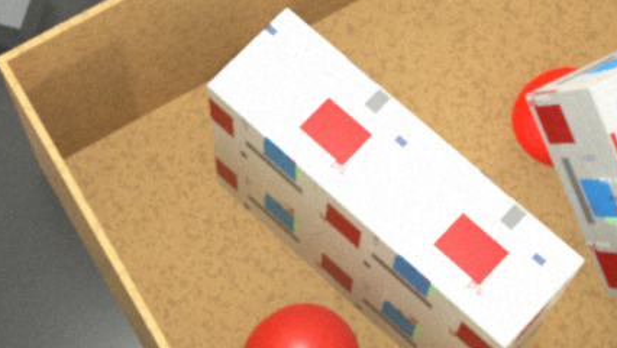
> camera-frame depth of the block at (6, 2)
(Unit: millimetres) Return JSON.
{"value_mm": 968}
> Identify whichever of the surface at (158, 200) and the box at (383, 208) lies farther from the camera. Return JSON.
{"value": "surface at (158, 200)"}
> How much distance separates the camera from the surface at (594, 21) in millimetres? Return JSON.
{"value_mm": 1008}
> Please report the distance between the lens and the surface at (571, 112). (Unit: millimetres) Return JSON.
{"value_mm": 868}
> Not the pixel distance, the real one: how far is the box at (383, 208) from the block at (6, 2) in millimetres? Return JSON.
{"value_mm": 311}
